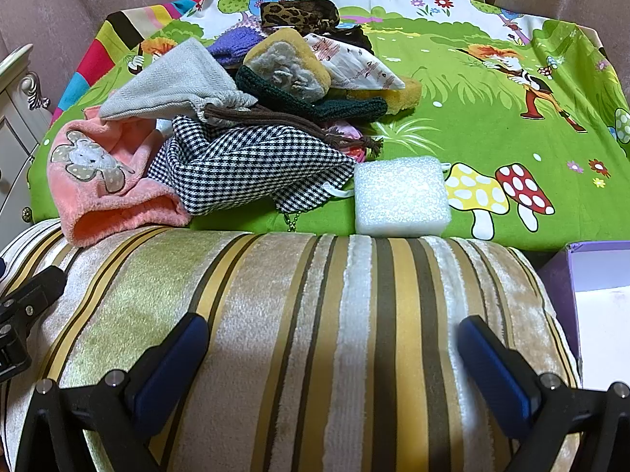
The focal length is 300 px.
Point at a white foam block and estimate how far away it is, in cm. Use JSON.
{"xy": [401, 198], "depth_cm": 17.8}
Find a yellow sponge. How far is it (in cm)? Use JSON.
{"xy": [283, 59], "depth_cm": 19.0}
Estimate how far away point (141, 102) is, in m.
0.17
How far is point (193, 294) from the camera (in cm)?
11.7
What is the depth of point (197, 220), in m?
0.20
